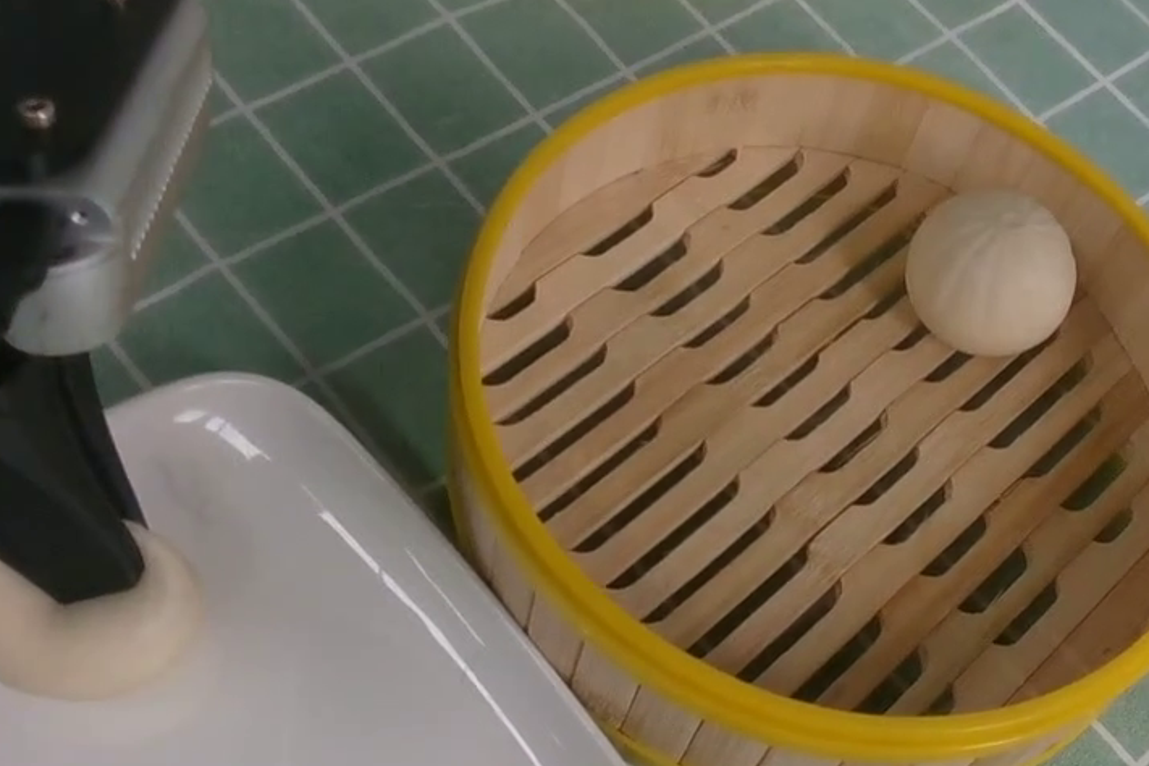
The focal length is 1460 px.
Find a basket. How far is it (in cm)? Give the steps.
Location: (849, 543)
Edge pixels: (575, 116), (1087, 724)
Apparent span = √((1087 − 575)² + (724 − 116)²) = 795 px
True span ≈ 22.3 cm
Depth = focal length × true span ÷ apparent span = 1460 × 22.3 ÷ 795 = 41.0 cm
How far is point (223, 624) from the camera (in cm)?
39.5
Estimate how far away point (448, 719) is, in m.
0.392
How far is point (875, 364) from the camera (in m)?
0.455
